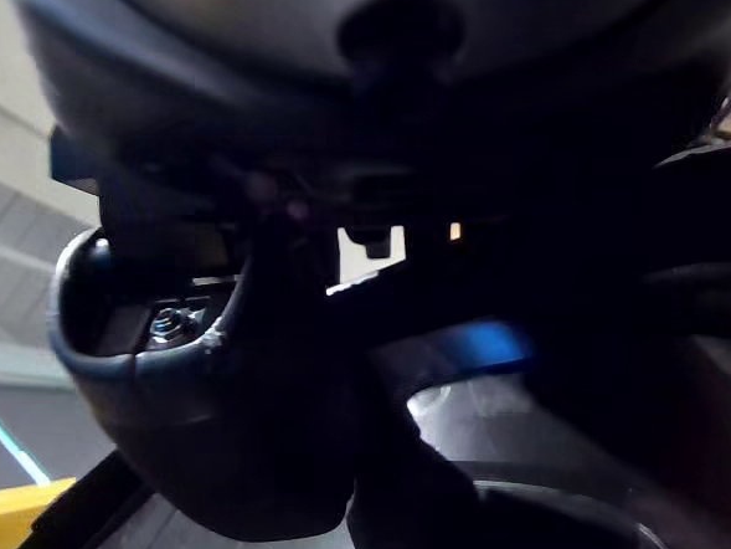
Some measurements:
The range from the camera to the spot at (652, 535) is eight centimetres.
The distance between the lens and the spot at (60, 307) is six centimetres.
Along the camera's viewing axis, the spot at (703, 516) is nine centimetres out.
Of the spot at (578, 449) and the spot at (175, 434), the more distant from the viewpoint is the spot at (578, 449).
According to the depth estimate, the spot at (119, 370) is six centimetres from the camera.
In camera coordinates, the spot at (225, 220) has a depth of six centimetres.
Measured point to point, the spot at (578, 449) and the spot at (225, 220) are ten centimetres apart.
